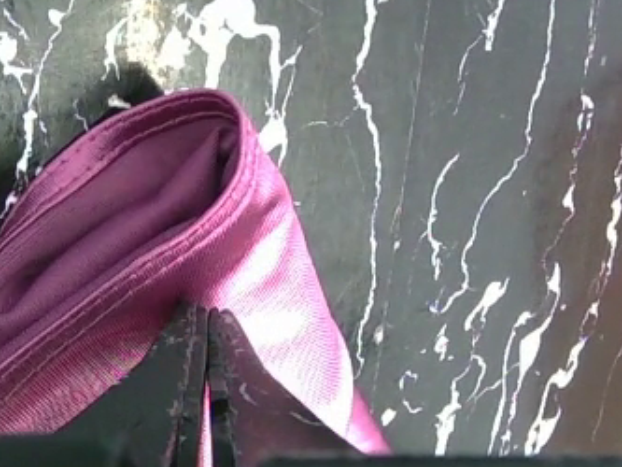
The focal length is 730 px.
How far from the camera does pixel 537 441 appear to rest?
33.5 centimetres

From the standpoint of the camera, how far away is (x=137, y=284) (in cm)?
12.7

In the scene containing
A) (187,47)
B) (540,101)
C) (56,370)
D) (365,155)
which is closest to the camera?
(56,370)

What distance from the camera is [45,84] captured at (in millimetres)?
127

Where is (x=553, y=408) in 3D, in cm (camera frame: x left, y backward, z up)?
(-10.6, -33.5, -7.7)

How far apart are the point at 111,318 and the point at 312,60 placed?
78 mm

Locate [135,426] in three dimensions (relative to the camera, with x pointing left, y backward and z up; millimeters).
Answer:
(21, -83, -23)

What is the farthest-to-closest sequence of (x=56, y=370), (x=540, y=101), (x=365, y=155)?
1. (x=540, y=101)
2. (x=365, y=155)
3. (x=56, y=370)

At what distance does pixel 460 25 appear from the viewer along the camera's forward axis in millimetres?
199

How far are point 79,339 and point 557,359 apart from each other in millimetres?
243

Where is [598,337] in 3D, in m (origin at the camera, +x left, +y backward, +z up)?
(-0.126, -0.339, -0.046)

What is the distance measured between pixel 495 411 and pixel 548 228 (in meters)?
0.08

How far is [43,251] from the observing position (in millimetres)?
132

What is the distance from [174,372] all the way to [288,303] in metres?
0.05

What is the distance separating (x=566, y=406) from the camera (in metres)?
0.34

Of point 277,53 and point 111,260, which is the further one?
point 277,53

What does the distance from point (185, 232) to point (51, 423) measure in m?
0.04

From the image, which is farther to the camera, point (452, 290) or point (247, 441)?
point (452, 290)

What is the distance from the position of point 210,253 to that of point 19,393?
0.136 ft

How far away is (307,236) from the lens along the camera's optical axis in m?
0.19

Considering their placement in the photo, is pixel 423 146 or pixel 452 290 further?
pixel 452 290

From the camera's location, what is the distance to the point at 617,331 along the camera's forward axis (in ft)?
1.15

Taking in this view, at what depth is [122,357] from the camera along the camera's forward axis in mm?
130
